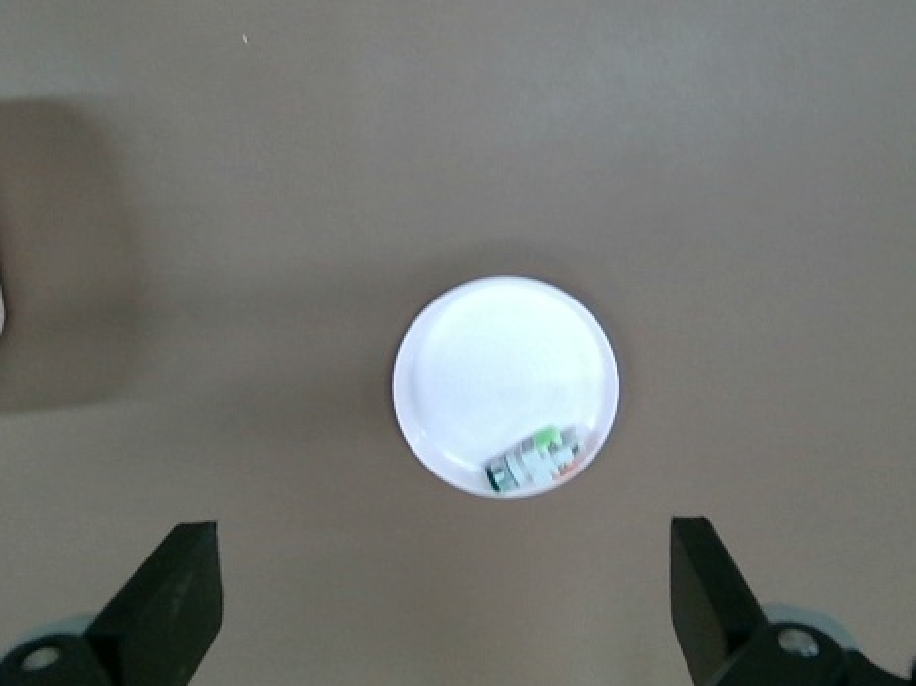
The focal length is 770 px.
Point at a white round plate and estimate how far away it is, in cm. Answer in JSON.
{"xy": [505, 360], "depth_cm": 63.7}
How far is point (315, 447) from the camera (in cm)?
65.1
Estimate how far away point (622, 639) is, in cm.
67.2
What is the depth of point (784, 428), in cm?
64.8
